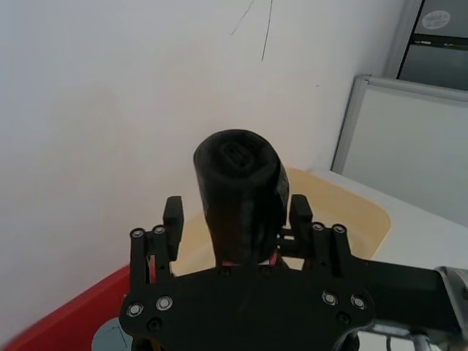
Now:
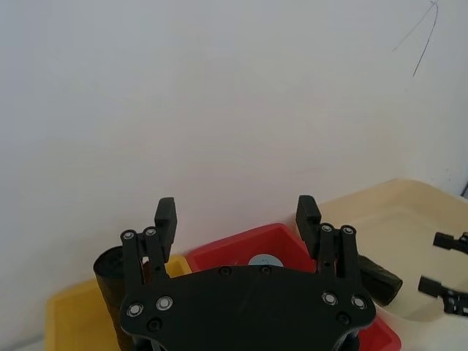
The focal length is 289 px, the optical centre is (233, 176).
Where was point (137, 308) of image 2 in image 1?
on the gripper
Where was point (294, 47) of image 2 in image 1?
[83, 34]
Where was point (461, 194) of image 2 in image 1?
[330, 169]
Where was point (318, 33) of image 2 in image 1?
[118, 13]
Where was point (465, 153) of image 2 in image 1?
[327, 131]
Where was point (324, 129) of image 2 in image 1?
[168, 136]
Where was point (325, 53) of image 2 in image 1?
[138, 42]
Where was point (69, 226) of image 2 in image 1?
out of view
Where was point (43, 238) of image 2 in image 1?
out of view
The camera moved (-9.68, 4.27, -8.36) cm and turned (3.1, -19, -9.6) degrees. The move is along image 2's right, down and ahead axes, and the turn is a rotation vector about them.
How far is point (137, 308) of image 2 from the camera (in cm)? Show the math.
In image 1: it moves with the camera, so can't triangulate
Depth by eye ≈ 10.3 cm
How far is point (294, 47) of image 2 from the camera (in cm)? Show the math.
In image 1: (83, 34)
Lens distortion: small
Without the rotation = (83, 34) rotated by (-3.1, 19, 9.6) degrees = (213, 52)
Disparity in x = 213 − 294 = -81 px
Pixels from centre = 213 − 233 = -20 px
Depth = (focal length × move right − pixels from centre × move ahead) / disparity = (289 × (-9.68) − (-20) × (-8.36)) / (-81) = (-2797.52 − 167.2) / (-81) = -2964.72 / (-81) = 36.6 cm
